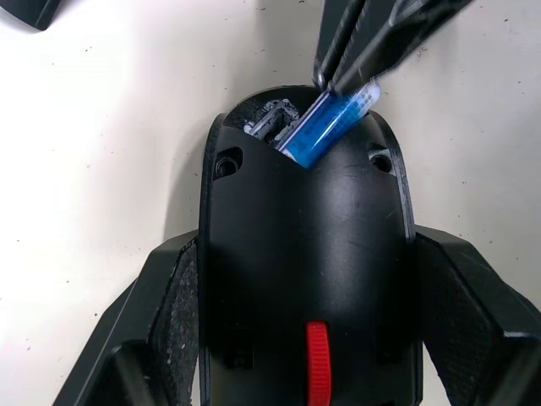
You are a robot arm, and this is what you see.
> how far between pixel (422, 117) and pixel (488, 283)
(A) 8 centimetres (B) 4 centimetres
A
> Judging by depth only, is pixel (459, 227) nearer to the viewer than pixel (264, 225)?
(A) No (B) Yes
A
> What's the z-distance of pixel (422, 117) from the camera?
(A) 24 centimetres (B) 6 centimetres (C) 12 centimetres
C
